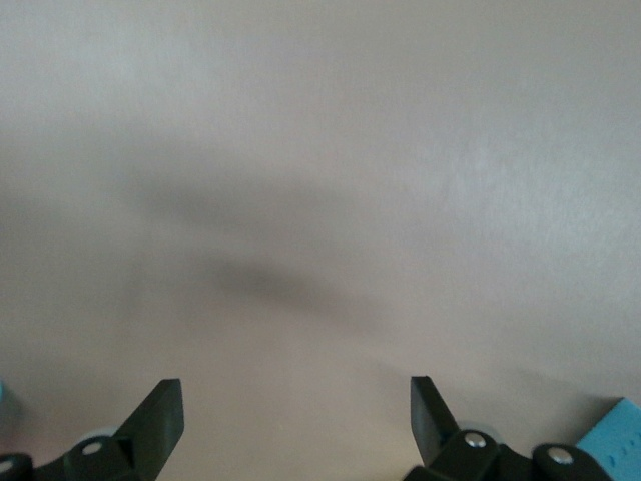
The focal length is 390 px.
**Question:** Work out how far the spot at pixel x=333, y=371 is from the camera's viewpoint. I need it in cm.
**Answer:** about 29.0cm

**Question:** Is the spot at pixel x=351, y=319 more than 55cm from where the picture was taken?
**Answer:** no

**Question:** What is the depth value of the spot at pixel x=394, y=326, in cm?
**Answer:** about 28.0cm

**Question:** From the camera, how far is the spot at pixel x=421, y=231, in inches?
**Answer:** about 10.6in

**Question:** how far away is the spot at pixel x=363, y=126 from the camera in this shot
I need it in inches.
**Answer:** about 10.4in

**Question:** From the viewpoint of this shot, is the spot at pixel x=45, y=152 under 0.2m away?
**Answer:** no

